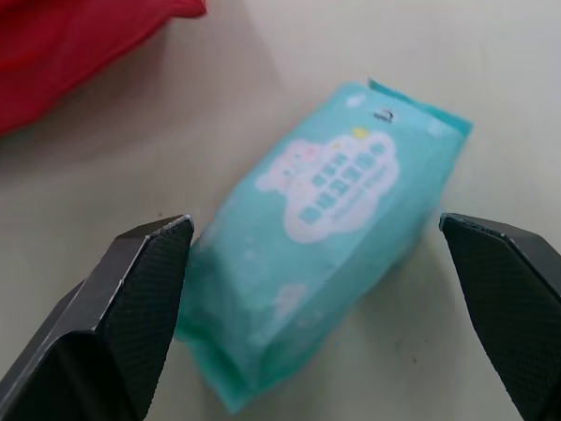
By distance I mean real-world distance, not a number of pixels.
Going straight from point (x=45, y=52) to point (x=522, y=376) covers 15.7 cm.
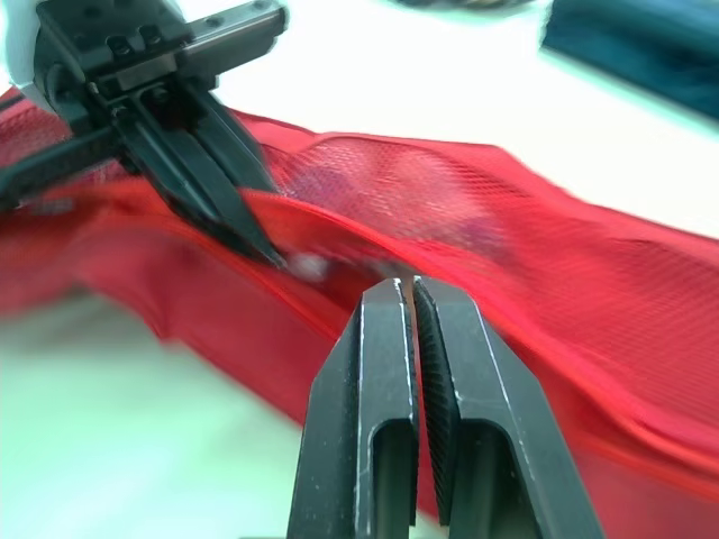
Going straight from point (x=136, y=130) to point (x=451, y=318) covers 12.5 cm.
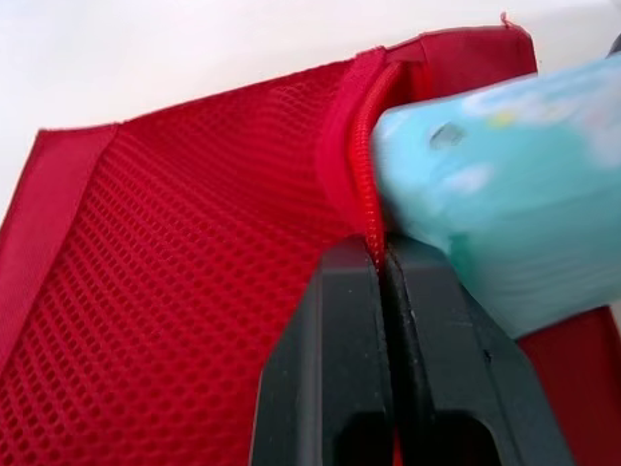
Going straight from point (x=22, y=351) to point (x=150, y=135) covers 7.3 cm.
